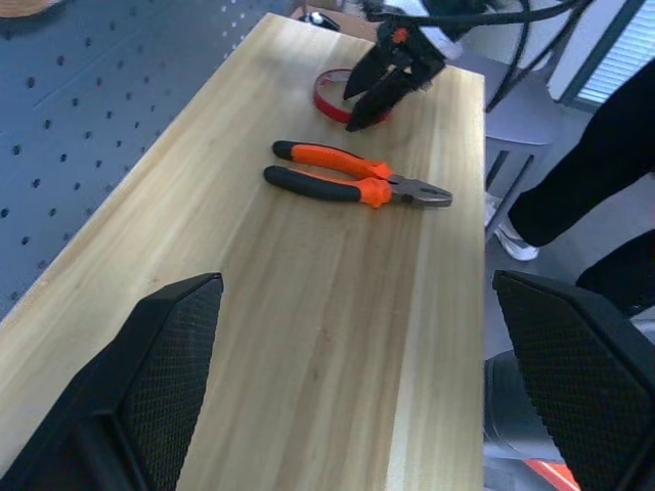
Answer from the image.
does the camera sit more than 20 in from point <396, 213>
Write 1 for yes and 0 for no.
0
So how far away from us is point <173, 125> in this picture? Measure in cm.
35.4 cm.
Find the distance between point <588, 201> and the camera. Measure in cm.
100.2 cm.
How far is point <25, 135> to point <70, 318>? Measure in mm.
106 mm.
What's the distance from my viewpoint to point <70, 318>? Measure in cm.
23.8 cm.
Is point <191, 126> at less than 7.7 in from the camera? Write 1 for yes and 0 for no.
0
